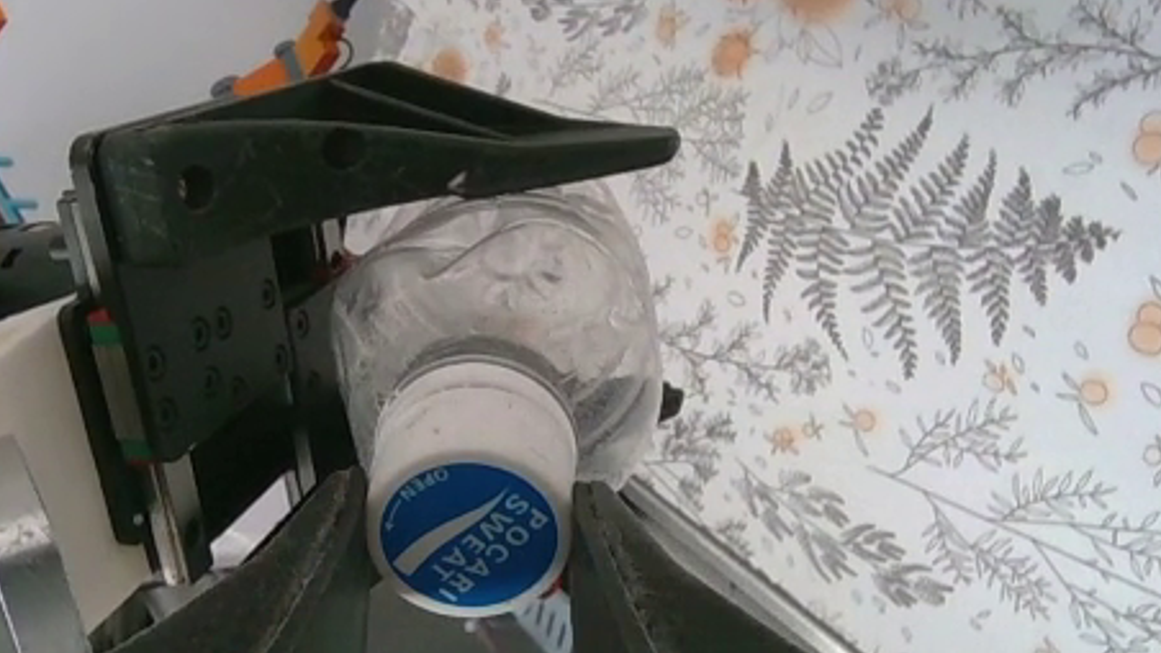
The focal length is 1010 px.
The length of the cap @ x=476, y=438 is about 3.7cm.
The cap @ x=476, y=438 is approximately 2.6cm in width.
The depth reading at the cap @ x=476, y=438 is 13.5cm.
